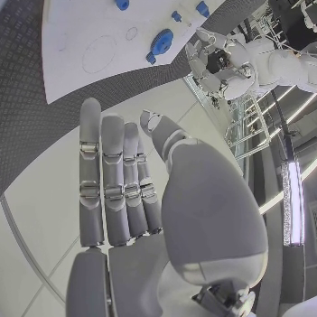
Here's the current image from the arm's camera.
[request] I need to know which of the gear near (161, 42) and the surface at (272, 204) is farther from the camera.
[reply] the surface at (272, 204)
[request] I need to know which of the surface at (276, 192) and the surface at (207, 135) is farther from the camera.
[reply] the surface at (276, 192)
[request] I need to know which of the surface at (138, 33) and the surface at (127, 52) is farther from the camera.
[reply] the surface at (127, 52)
[request] I need to know which of the surface at (172, 66) and the surface at (75, 107) is farther from the camera.
[reply] the surface at (172, 66)
[request] So how far is the surface at (138, 33) from the surface at (207, 135)? Round it.
[reply] 137 centimeters
[request] Can you measure the surface at (127, 52) to the gear near (161, 42)? Round it.
[reply] 8 centimeters
[request] Any idea how far the surface at (172, 66) is from the surface at (75, 107)? Round it.
[reply] 40 centimeters
